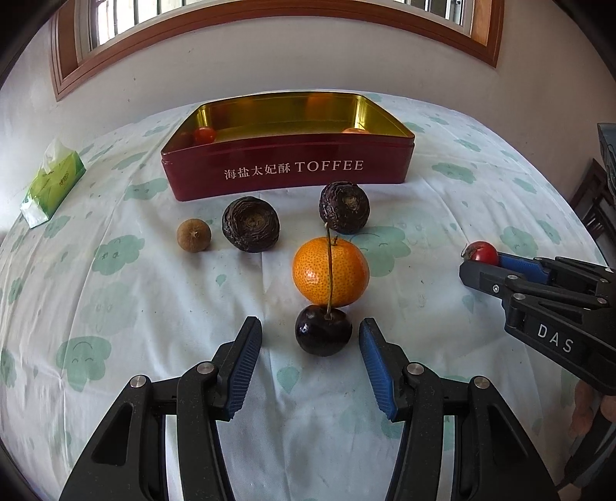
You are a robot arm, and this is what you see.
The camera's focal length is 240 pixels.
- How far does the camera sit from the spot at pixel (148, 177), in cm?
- approx. 22.6 cm
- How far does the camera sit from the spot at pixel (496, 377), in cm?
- approx. 10.2 cm
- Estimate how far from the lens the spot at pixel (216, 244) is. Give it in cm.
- approx. 16.2 cm
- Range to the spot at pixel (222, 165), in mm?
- approx. 176 mm
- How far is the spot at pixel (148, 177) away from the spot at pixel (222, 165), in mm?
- approx. 135 mm
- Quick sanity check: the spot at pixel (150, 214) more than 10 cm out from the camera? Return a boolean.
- true
